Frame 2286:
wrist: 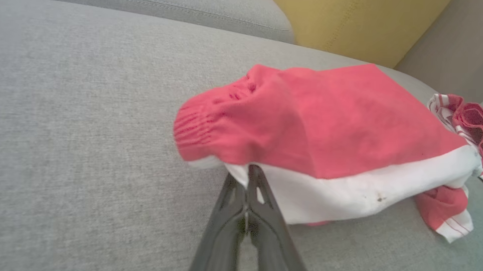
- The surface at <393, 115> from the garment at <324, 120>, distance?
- Measured point to point, the surface at <393, 115> and the garment at <324, 120> are 7.4 cm apart.
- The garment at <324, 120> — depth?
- The garment at <324, 120> sits 15.1 cm from the camera.
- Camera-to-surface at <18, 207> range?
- The distance from the camera to the surface at <18, 207> comes out to 10.6 cm.
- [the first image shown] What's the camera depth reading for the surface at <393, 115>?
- The distance from the camera to the surface at <393, 115> is 18.5 cm.
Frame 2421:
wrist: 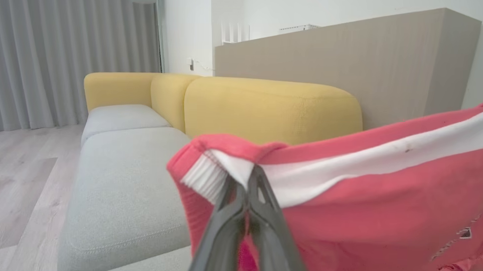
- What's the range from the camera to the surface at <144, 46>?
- From the lens, the surface at <144, 46> is about 353.6 cm away.
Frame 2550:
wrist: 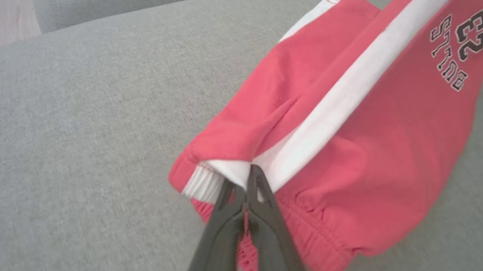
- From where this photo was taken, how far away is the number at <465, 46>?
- The distance from the camera to the number at <465, 46> is 20.5 cm.
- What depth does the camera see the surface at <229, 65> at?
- The camera is separated from the surface at <229, 65> by 24.4 cm.
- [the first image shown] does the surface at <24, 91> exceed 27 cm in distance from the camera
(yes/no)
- No.
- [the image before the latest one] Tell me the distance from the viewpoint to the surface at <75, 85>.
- The surface at <75, 85> is at a depth of 320.9 cm.
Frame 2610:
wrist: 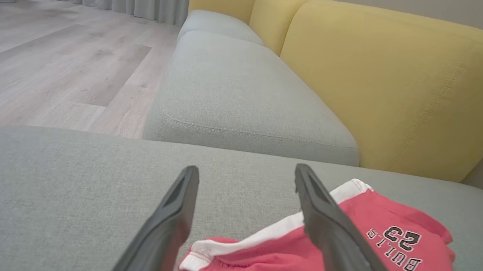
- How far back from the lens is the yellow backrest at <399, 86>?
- The camera is separated from the yellow backrest at <399, 86> by 62.7 cm.
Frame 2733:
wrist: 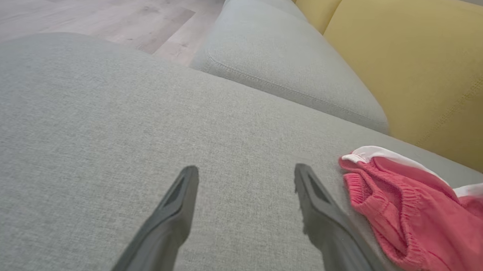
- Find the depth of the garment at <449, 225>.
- As far as I can tell, the garment at <449, 225> is 20.4 cm from the camera.
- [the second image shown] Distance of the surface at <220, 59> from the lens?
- The surface at <220, 59> lies at roughly 185.4 cm from the camera.
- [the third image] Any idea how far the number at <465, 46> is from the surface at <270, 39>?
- The number at <465, 46> and the surface at <270, 39> sit about 17.7 cm from each other.
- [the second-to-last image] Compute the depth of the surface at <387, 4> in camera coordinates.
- The surface at <387, 4> lies at roughly 116.7 cm from the camera.
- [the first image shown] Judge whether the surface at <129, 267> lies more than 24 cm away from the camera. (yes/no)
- No.
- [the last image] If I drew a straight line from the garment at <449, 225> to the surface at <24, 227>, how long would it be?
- Going straight from the garment at <449, 225> to the surface at <24, 227> covers 32.7 cm.
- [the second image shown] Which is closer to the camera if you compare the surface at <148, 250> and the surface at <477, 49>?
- Of the surface at <477, 49> and the surface at <148, 250>, the one nearer the lens is the surface at <148, 250>.
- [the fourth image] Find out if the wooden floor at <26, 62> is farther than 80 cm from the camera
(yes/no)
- Yes.
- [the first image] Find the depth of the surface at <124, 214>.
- The camera sees the surface at <124, 214> at a depth of 11.9 cm.
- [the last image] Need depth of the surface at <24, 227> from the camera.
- Looking through the camera, the surface at <24, 227> is about 14.4 cm away.
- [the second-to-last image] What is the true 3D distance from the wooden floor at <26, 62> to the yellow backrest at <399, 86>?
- The 3D distance between the wooden floor at <26, 62> and the yellow backrest at <399, 86> comes to 181.2 cm.
